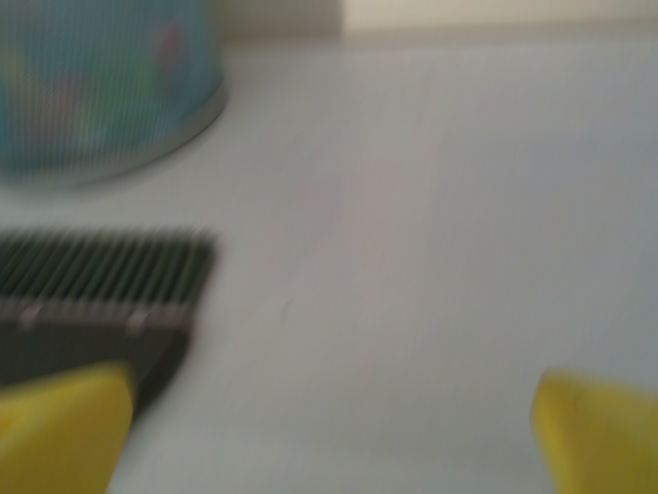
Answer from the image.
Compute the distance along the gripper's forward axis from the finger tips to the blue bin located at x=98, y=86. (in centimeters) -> 17.8 cm
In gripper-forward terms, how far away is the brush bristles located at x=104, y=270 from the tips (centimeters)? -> 11.4 cm
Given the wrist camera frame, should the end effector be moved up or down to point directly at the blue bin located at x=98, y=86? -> up
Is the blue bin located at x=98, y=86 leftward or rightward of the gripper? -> left
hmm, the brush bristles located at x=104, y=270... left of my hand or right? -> left
